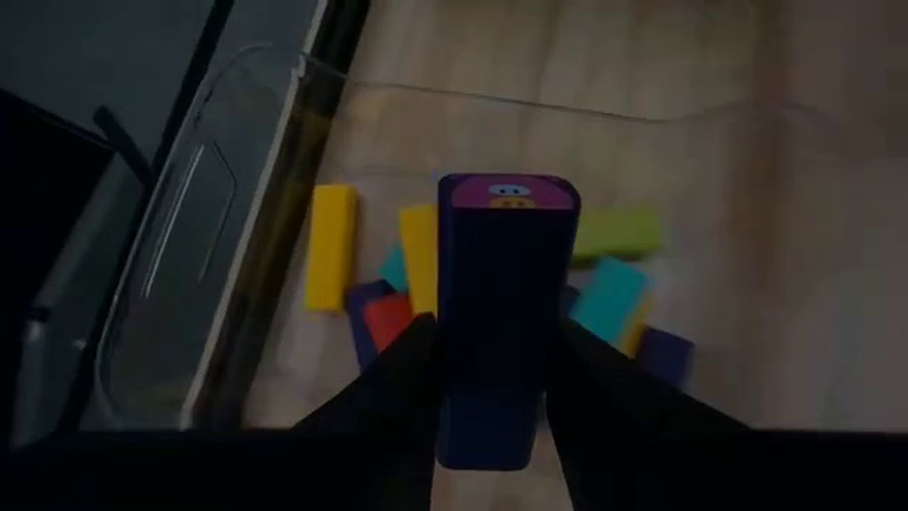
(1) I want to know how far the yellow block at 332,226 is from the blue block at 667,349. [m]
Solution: 0.190 m
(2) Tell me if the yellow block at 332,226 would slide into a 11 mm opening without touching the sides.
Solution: no
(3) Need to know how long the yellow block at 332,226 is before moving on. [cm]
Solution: 7.3 cm
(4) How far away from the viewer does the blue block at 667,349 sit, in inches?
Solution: 8.5 in
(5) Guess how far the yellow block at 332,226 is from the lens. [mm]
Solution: 267 mm
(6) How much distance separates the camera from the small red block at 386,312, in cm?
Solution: 23.9 cm
